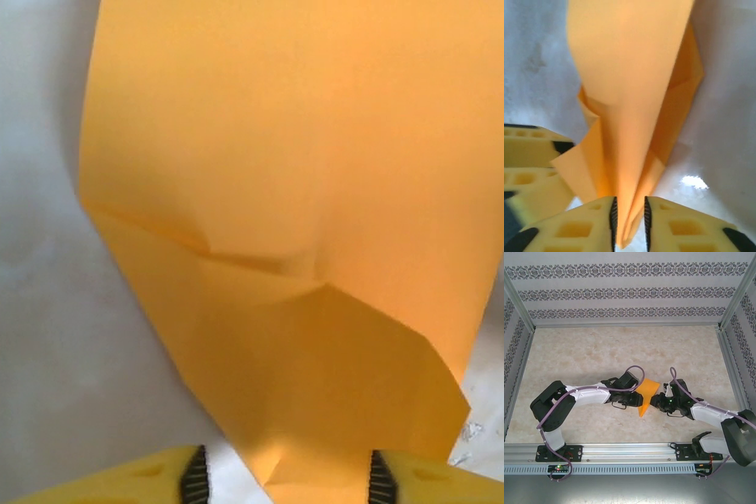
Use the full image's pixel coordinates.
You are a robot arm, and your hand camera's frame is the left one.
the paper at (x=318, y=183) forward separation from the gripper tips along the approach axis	4.3 centimetres.
